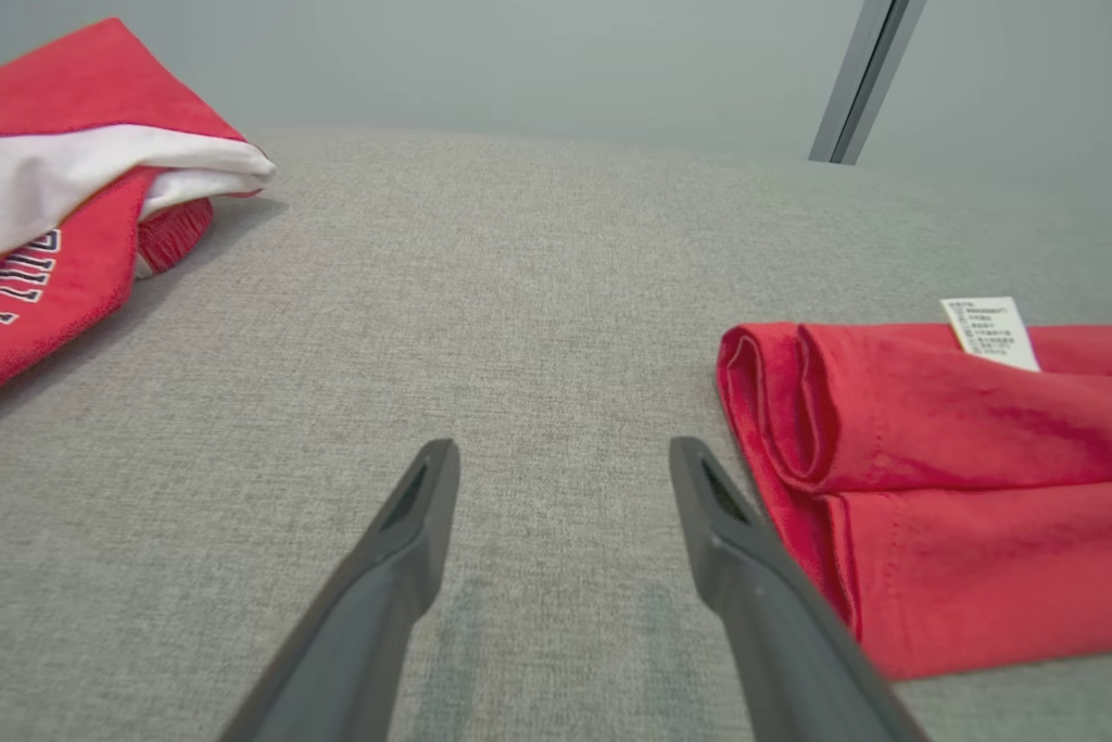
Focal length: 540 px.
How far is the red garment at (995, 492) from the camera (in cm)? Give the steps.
True span ≈ 7.8 cm
Edges: (995, 363), (995, 664)
Span in pixels = 664 − 363 = 301 px
Distance from the camera = focal length × true span ÷ span in pixels = 540 × 7.8 ÷ 301 = 14.0 cm
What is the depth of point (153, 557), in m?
0.134
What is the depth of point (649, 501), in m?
0.152
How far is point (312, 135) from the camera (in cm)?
35.1
